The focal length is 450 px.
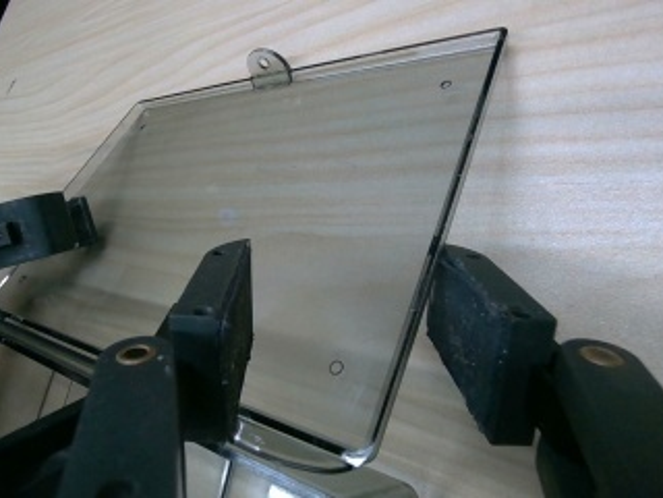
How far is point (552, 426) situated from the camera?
0.068 meters

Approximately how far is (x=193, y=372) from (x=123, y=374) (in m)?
0.012

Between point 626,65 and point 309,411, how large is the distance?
0.124 metres

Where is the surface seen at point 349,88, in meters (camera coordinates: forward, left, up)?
(0.162, -0.006, 0.058)

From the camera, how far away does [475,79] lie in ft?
0.450

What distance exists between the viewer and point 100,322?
0.638 ft

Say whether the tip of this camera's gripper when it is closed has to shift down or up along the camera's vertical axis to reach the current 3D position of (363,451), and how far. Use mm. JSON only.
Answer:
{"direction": "down", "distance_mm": 46}

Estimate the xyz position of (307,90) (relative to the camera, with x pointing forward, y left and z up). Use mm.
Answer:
(173, 9, 61)

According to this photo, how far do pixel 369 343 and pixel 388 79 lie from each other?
3.48 inches

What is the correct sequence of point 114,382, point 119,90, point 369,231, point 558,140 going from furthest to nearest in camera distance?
point 119,90
point 369,231
point 558,140
point 114,382

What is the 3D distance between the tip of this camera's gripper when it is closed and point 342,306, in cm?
2.7

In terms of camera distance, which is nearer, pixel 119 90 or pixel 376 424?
pixel 376 424

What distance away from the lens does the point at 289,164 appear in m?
0.166

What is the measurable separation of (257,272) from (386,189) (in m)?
0.053

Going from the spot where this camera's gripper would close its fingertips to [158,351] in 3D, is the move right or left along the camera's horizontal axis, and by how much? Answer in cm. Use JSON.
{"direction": "left", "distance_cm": 2.8}

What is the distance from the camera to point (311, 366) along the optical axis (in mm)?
136

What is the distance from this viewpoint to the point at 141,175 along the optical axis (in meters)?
0.215

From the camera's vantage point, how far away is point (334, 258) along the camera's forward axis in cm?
14.4

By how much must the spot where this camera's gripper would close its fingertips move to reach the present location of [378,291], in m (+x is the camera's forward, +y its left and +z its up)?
(0.020, -0.012, -0.006)

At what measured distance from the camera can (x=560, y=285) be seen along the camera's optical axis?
109mm

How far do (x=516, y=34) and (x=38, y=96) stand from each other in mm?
333

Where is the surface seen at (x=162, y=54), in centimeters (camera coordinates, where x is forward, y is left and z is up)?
(24.0, 9.2, 10.6)

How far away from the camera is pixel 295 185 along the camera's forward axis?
0.530ft

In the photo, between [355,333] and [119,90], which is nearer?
[355,333]

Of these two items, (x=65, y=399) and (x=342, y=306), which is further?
(x=65, y=399)

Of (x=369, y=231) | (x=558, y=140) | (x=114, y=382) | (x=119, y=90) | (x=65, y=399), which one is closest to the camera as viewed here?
(x=114, y=382)

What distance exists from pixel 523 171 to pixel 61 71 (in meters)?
0.327
